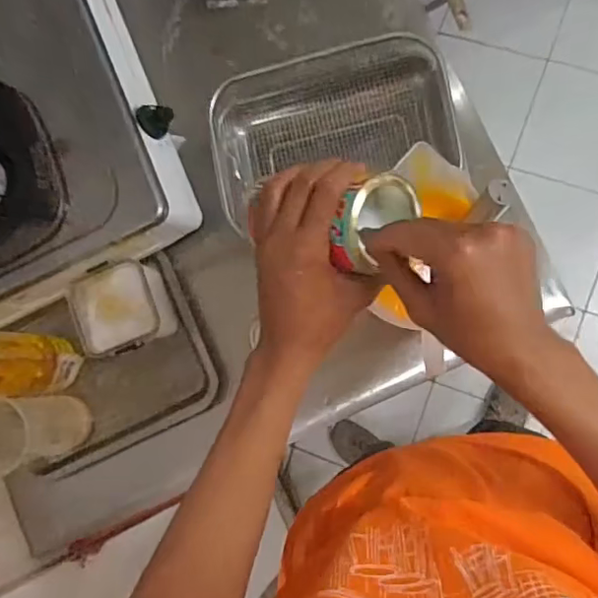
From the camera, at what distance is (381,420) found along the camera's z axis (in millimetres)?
1442

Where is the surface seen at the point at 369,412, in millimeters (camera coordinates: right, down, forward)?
(195, 306, 1463)

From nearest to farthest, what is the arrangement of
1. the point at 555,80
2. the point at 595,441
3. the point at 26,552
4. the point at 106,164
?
1. the point at 595,441
2. the point at 106,164
3. the point at 26,552
4. the point at 555,80

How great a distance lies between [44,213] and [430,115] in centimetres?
48.7

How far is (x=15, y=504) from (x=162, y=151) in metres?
0.51

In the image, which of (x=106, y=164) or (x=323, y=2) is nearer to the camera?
(x=106, y=164)

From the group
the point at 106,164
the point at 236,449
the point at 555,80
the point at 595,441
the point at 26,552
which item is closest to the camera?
the point at 595,441

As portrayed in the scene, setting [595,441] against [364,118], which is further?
[364,118]

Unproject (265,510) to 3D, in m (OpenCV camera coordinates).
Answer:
(-0.024, 0.159, 0.411)

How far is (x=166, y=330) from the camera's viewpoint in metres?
0.78

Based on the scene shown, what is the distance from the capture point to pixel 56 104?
0.73 meters

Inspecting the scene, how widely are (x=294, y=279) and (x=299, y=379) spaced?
7.4cm

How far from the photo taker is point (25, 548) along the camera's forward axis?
0.78 m

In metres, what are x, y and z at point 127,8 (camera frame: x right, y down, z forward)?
(-0.235, -0.406, 0.843)

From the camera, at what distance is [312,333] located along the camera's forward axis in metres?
0.41

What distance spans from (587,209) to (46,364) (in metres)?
1.25

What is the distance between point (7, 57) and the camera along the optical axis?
2.538 feet

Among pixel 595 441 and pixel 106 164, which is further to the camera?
pixel 106 164

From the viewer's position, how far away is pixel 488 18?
142.0cm

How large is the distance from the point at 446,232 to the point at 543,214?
1.19 m

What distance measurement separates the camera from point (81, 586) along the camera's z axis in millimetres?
789

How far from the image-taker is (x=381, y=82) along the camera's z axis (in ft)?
2.36

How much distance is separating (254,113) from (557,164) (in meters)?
0.99
